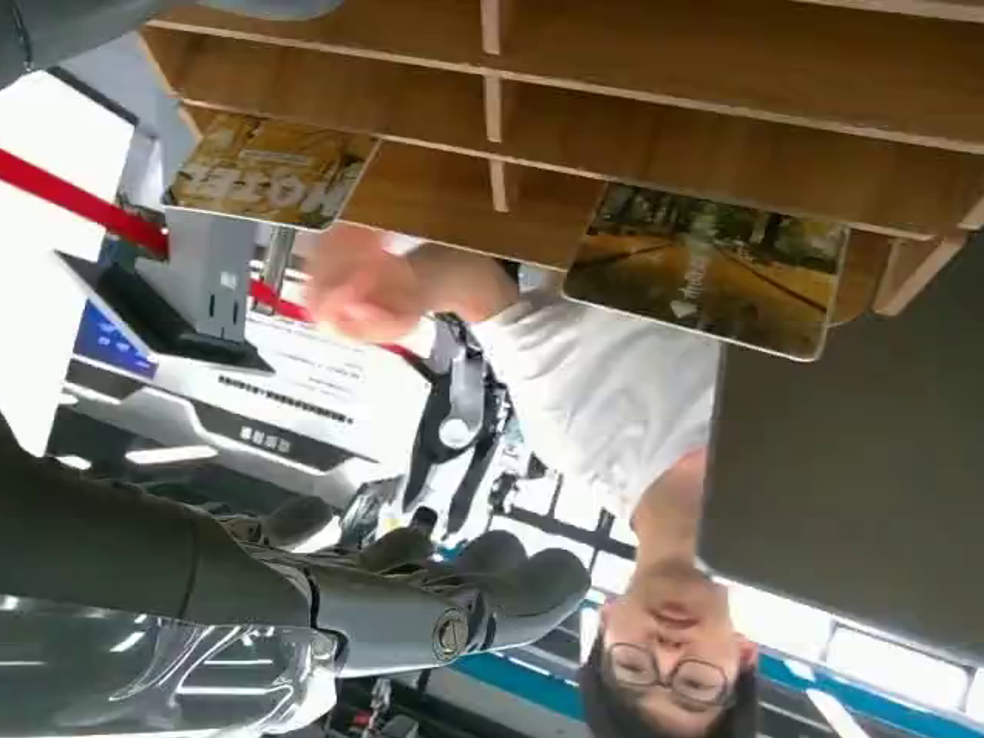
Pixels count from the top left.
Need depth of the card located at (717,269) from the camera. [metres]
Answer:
Roughly 0.147 metres
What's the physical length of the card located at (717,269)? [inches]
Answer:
Roughly 2.1 inches
